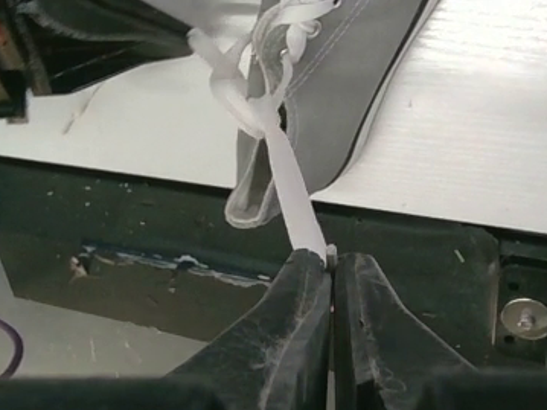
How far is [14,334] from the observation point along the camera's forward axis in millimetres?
631

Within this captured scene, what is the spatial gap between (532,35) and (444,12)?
0.146ft

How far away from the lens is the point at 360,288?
112 mm

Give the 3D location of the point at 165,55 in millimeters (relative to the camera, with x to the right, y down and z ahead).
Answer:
(-58, -81, 362)

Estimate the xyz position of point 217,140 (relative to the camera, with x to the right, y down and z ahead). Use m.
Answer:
(-0.034, -0.041, 0.419)

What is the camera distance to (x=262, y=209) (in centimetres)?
33.2

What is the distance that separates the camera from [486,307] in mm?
393

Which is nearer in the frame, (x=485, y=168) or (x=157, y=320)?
(x=485, y=168)

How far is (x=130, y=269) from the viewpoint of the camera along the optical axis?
0.52 meters

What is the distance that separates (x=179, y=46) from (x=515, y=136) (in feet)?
0.61

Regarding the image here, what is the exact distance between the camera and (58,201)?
0.51 m

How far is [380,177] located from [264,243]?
0.10 meters

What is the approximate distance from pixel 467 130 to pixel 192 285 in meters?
0.24

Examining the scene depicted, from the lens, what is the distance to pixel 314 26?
28.5 cm

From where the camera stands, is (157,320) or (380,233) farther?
(157,320)

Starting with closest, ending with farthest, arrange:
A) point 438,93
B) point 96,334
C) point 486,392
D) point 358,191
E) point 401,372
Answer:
point 486,392, point 401,372, point 438,93, point 358,191, point 96,334

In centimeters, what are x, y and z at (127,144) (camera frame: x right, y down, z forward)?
(-9.7, -4.2, 45.6)

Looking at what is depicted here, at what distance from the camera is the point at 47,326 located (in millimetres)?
606

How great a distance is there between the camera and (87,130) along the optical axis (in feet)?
1.53

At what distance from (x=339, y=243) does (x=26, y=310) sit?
0.33 meters

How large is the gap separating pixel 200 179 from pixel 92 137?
0.09 m

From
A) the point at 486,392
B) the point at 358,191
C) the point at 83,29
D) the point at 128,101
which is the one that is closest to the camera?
the point at 486,392

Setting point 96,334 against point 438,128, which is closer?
point 438,128
